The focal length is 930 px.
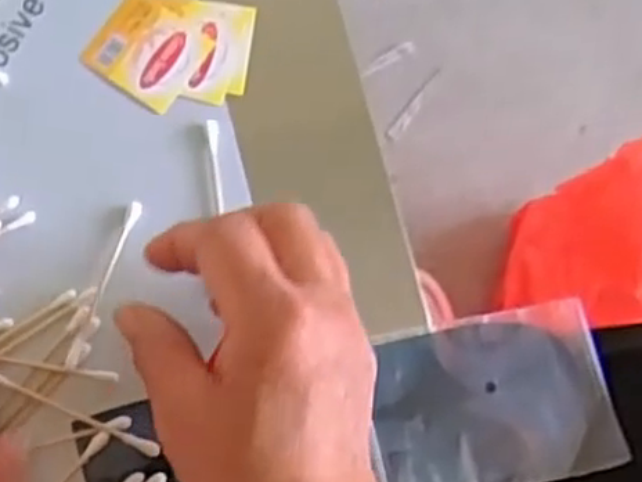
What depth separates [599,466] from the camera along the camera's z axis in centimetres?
37.2

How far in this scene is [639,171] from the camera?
2.277ft

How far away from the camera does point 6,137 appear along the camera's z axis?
374mm

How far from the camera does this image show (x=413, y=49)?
3.069 feet

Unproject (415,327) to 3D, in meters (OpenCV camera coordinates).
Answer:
(0.035, 0.035, 0.382)

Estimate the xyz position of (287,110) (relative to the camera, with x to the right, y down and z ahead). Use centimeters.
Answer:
(-1.6, -5.3, 40.0)

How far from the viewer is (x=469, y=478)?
368 mm

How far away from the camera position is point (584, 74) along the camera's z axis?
973mm

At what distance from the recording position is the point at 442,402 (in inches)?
14.77

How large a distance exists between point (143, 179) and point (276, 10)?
0.304ft

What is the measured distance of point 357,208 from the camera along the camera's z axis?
1.287 ft

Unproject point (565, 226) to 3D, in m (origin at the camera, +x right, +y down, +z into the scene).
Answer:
(0.166, -0.006, 0.721)

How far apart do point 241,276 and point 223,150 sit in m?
0.106

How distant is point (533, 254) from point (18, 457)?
518 mm

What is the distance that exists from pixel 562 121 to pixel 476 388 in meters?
0.610

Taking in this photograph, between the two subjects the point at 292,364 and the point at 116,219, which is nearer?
the point at 292,364

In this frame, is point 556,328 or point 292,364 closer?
point 292,364

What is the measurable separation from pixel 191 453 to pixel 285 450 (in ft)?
0.101

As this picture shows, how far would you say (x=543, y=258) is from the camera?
745 mm

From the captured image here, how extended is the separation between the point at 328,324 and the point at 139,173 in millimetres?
125
